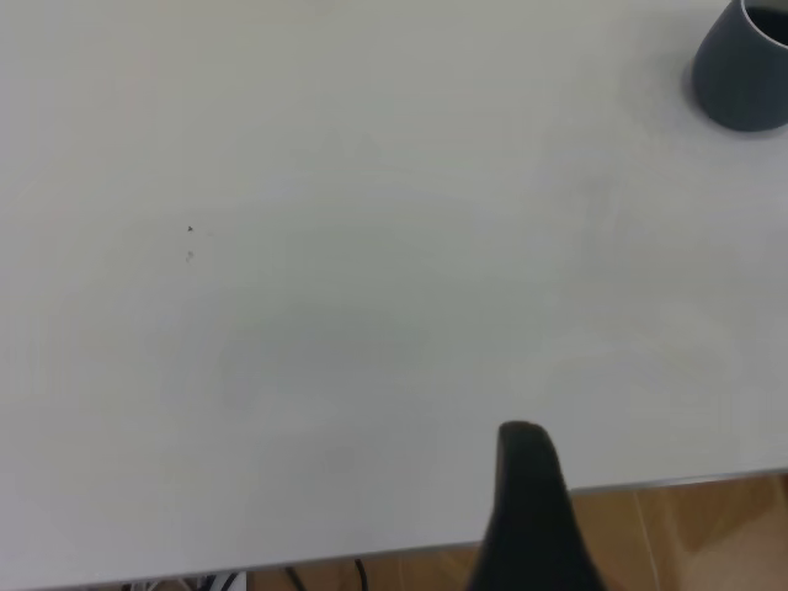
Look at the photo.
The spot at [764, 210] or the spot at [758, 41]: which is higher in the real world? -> spot at [758, 41]
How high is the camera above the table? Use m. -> 0.476
